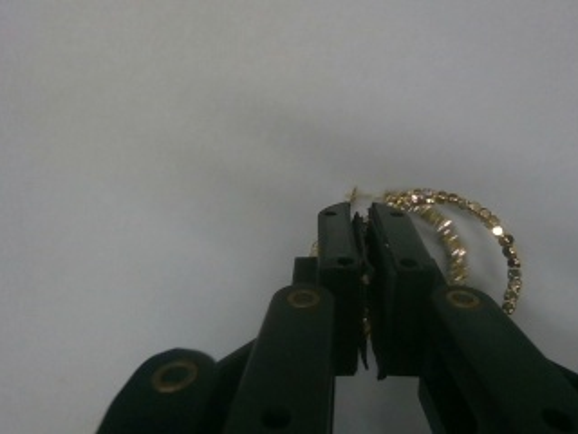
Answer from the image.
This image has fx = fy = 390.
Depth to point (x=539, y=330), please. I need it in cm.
10.3 centimeters from the camera.
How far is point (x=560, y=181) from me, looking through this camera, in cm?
I'd say 11.7 centimeters.
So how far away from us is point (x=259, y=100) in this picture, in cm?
Estimated at 14.7 centimeters.
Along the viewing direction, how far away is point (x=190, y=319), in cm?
About 12.1 centimeters.
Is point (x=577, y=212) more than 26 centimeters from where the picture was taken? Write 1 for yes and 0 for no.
0
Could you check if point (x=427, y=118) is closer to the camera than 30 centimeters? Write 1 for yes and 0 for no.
1
